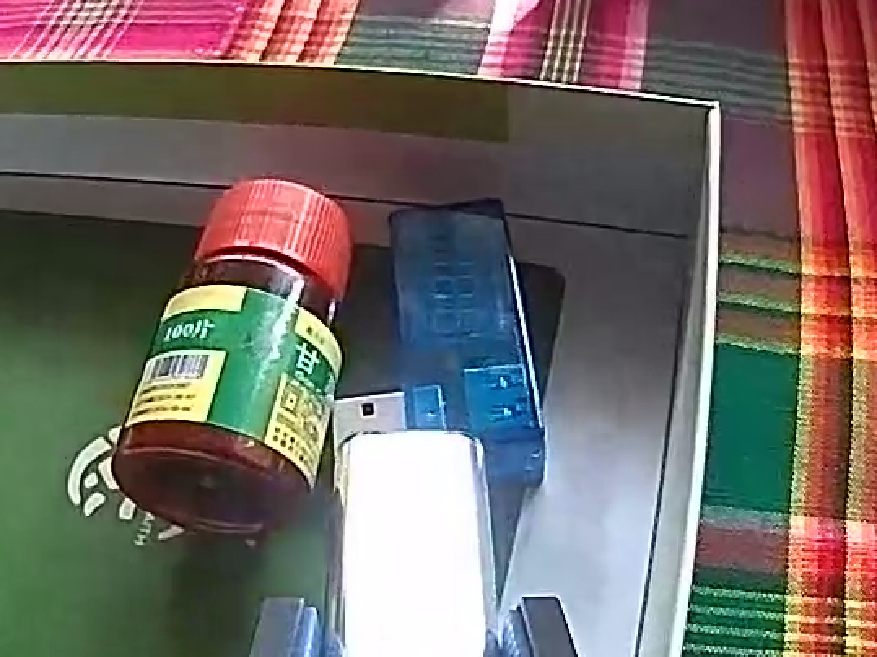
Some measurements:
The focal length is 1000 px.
<question>To slide the silver bar away from the bottle at 244,363, which way should I push it, right or left, from the camera's view?</question>
<answer>right</answer>
<question>If the silver bar stays put and the bottle at 244,363 is nudged sideways toward it, is the bottle at 244,363 nudged left or right?</question>
<answer>right</answer>
